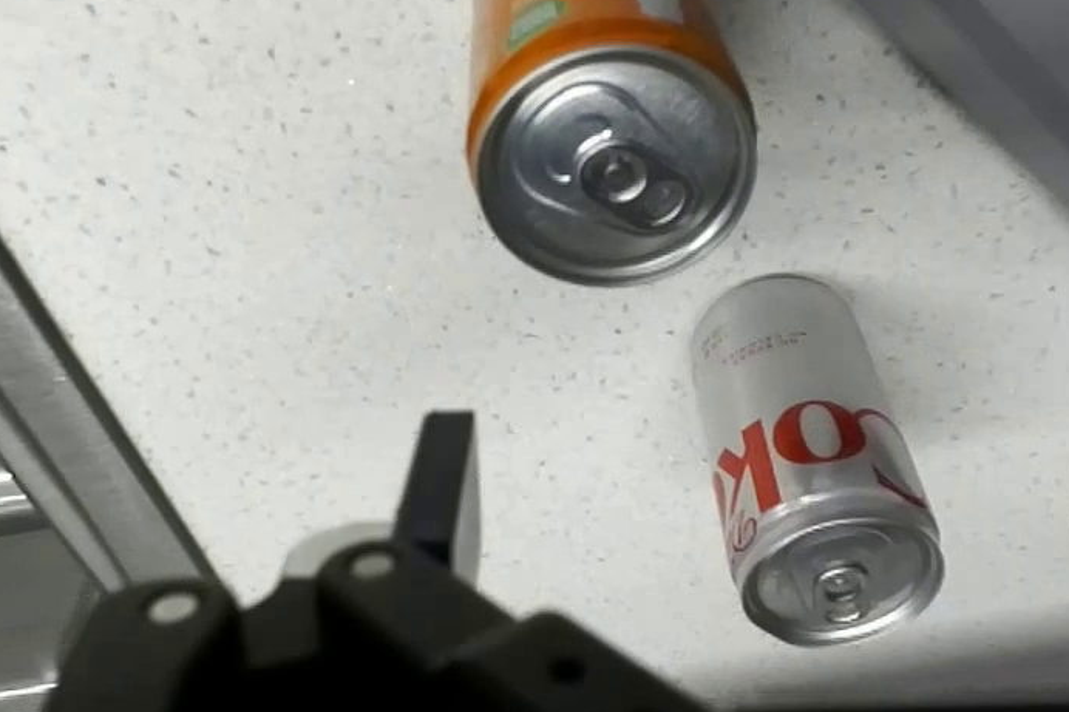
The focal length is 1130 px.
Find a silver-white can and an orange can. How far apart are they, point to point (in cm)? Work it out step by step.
Silver-white can: pixel (824, 507), depth ~ 28.9 cm
Orange can: pixel (610, 147), depth ~ 21.0 cm
Difference across the image ~ 9.9 cm
Depth difference = 28.9 - 21.0 = 7.9 cm
Distance = sqrt(difference across the image**2 + depth difference**2) = sqrt(9.9**2 + 7.9**2) = 12.7 cm
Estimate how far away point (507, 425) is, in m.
0.402
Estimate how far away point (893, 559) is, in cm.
29.7
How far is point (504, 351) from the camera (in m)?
0.380
